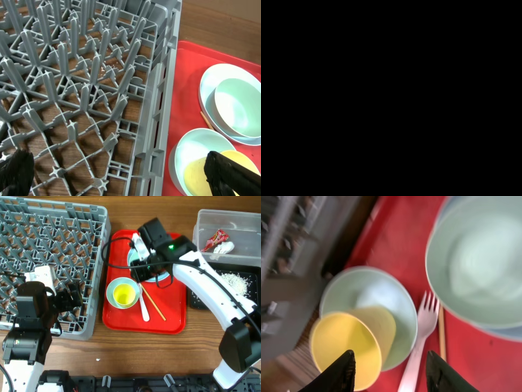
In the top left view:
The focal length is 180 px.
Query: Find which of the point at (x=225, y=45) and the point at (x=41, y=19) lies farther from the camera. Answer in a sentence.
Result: My answer is the point at (x=225, y=45).
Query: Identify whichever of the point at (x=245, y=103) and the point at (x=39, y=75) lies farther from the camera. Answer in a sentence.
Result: The point at (x=245, y=103) is farther.
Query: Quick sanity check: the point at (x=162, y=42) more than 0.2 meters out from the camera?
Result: Yes.
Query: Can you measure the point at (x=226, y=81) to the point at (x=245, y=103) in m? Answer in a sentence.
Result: It's about 0.07 meters.
